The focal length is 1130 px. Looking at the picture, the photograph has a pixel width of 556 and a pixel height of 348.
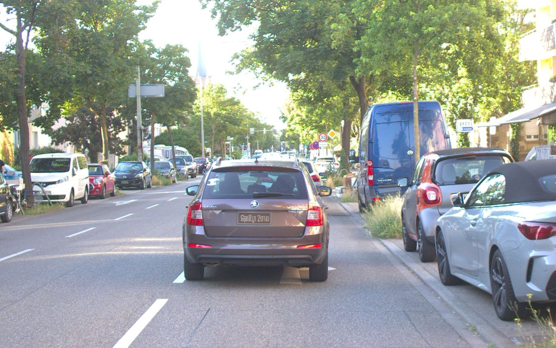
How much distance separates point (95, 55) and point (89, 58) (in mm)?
382

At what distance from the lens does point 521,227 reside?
971cm

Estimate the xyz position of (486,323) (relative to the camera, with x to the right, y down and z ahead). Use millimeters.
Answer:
(1898, 1343, 10270)

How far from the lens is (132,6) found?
4738 centimetres

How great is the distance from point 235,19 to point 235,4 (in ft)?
2.67

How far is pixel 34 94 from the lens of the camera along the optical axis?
3542cm

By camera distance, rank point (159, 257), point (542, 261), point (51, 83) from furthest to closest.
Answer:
point (51, 83), point (159, 257), point (542, 261)

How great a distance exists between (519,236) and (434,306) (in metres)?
2.18

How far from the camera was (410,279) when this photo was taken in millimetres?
14220

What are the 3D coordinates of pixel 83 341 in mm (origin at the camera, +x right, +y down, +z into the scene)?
(-1611, 1375, 9381)

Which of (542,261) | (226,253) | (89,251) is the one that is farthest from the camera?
(89,251)

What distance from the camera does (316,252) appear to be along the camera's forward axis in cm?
1239

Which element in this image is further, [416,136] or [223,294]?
[416,136]

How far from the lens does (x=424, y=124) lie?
71.7 feet

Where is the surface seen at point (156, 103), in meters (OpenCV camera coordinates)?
(-7.30, -4.20, 68.07)

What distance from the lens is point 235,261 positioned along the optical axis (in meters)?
12.3

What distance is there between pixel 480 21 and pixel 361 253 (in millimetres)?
5567

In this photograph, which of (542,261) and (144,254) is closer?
(542,261)

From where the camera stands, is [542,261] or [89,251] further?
[89,251]

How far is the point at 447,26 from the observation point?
2091 cm

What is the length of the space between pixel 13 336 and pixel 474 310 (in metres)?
4.43

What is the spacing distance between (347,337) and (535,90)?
5436 cm

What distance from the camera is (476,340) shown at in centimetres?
946
